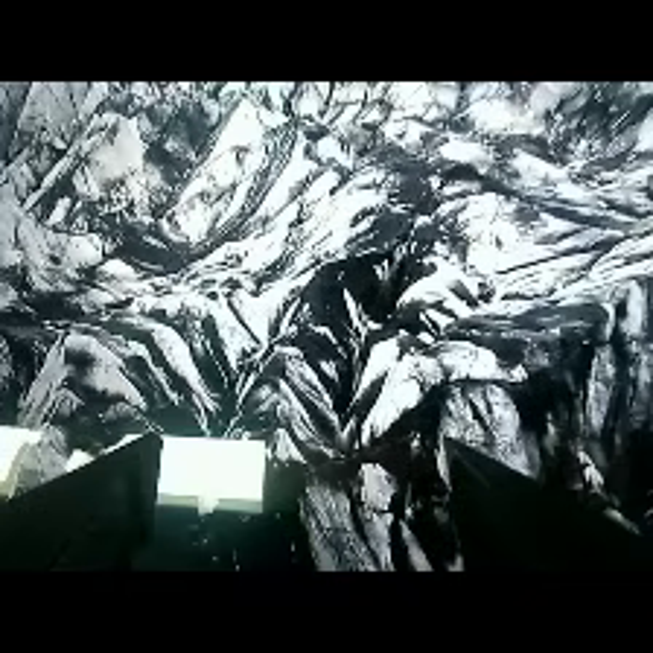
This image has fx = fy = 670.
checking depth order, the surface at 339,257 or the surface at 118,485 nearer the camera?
It's the surface at 118,485.
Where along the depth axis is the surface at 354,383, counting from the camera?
Around 48.5 cm.
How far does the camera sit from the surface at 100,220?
Approximately 52.2 cm.
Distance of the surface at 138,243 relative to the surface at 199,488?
Roughly 19.4 cm in a straight line.
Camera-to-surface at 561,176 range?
Roughly 45.8 cm from the viewpoint.
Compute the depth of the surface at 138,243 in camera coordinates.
Depth: 51.6 cm.
